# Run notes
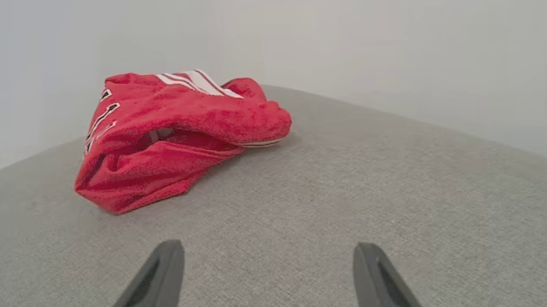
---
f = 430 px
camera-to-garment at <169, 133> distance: 368 mm
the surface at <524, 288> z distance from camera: 235 mm
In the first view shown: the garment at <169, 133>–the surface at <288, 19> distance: 427 mm
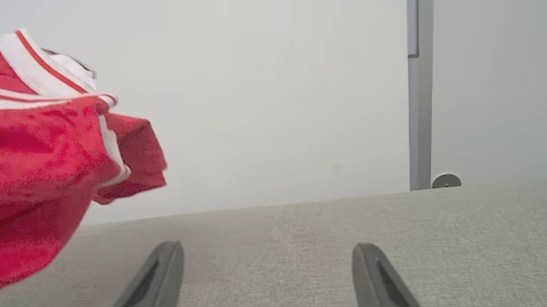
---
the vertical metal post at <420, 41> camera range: 570 mm
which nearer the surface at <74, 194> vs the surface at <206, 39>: the surface at <74, 194>
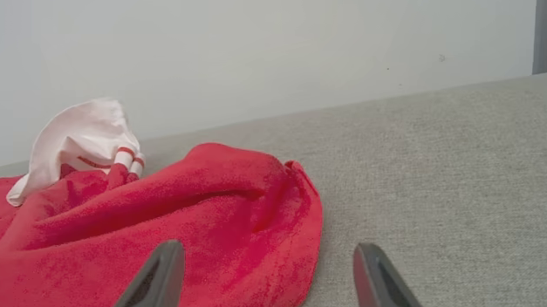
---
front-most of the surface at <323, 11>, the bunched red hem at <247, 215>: the bunched red hem at <247, 215>
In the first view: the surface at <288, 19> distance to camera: 726 mm
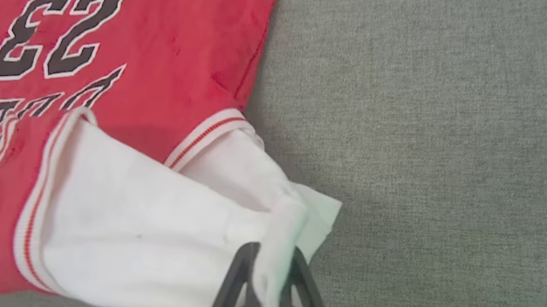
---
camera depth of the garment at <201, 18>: 243 mm
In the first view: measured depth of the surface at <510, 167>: 349 mm
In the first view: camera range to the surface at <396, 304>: 88 mm
